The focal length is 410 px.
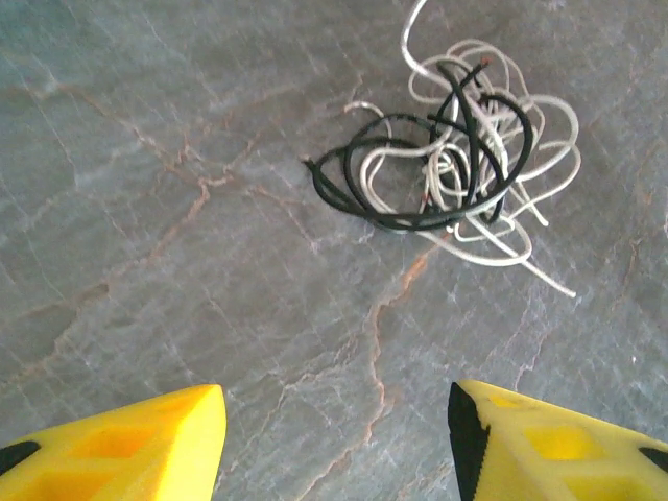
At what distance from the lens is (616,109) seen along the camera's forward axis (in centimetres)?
31.6

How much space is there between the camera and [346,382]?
6.96 inches

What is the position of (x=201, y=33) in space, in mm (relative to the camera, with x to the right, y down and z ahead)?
(-58, -99, 186)

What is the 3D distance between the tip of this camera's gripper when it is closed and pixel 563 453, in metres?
0.046

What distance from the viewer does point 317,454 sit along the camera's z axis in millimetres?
165

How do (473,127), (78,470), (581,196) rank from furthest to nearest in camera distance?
(581,196)
(473,127)
(78,470)

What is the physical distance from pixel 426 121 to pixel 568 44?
0.178m

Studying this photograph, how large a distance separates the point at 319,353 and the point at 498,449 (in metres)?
0.115

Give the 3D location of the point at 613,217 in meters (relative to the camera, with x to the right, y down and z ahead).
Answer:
(0.198, -0.024, 0.283)

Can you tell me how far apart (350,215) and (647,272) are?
0.234 m

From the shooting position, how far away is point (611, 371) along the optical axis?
0.247 m

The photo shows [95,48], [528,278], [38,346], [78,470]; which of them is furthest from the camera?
[528,278]

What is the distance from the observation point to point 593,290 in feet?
0.844

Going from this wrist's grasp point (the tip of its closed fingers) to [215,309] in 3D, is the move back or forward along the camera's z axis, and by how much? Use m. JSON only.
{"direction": "forward", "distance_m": 0.068}

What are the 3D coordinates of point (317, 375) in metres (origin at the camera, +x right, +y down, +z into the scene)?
(-0.005, 0.052, 0.172)

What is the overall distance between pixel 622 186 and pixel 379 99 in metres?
0.205

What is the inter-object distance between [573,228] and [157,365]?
0.835 feet

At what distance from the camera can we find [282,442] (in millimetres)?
161

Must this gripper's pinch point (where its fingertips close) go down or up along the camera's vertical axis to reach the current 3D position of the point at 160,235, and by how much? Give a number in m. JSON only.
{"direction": "up", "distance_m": 0.041}

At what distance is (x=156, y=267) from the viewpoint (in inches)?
6.14

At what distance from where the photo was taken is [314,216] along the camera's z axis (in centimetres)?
18.9

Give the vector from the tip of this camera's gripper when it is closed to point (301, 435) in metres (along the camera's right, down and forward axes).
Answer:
(-0.012, 0.039, 0.071)

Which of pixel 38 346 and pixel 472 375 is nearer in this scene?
pixel 38 346

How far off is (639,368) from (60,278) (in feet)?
1.050

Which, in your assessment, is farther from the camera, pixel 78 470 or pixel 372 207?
pixel 372 207

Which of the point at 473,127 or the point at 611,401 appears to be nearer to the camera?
the point at 473,127

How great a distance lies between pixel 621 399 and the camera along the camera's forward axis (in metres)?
0.245
